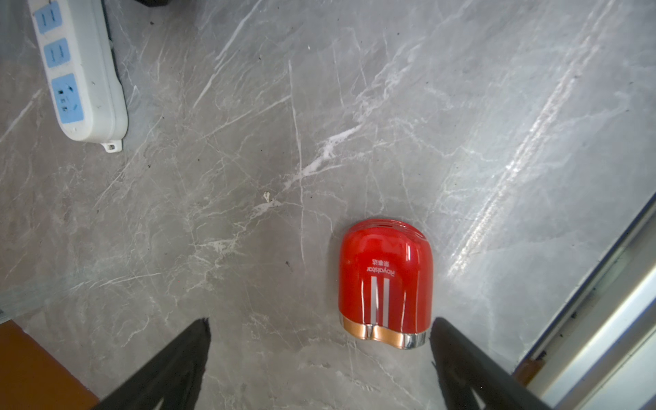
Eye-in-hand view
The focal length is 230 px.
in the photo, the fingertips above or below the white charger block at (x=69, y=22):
below
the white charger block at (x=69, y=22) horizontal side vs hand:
left
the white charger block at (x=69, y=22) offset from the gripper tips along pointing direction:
14.9 centimetres
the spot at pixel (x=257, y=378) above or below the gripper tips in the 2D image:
below
